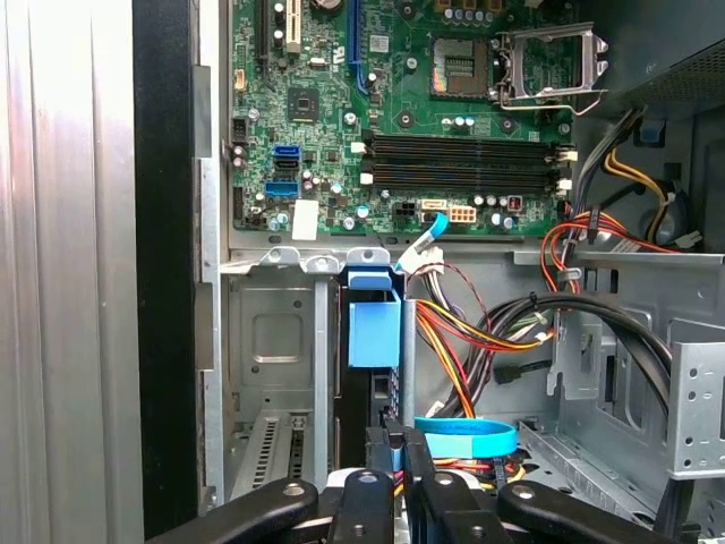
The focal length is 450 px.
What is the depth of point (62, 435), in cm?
32.4
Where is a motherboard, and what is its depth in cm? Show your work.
Location: (376, 119)
Opposite edges: (231, 119), (571, 119)
Size in pixels = 571 - 231 = 340 px
True size ~ 24.4 cm
Depth = focal length * true size / size in pixels = 450 * 24.4 / 340 = 32.3 cm
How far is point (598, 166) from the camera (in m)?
0.323
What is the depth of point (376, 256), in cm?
17.7
